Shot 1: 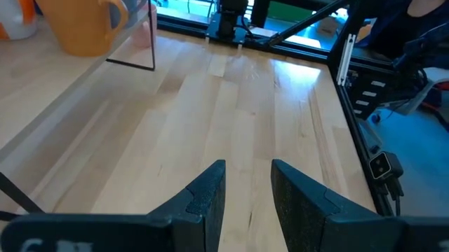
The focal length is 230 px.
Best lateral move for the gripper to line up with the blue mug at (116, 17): left.
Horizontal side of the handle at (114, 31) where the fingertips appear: right
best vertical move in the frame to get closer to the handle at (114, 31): up
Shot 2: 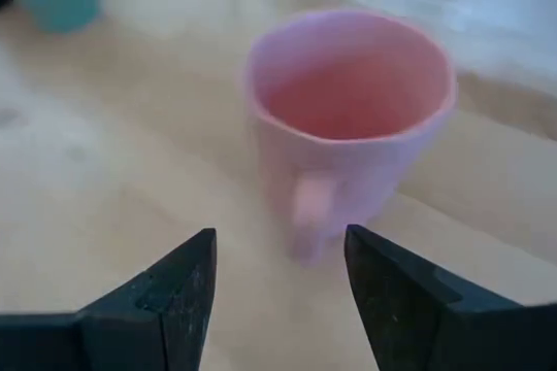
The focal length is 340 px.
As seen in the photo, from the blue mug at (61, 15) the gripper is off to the right.
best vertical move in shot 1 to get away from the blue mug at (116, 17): down
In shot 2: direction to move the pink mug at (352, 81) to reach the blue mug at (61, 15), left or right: left
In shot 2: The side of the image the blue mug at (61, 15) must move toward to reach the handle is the right.
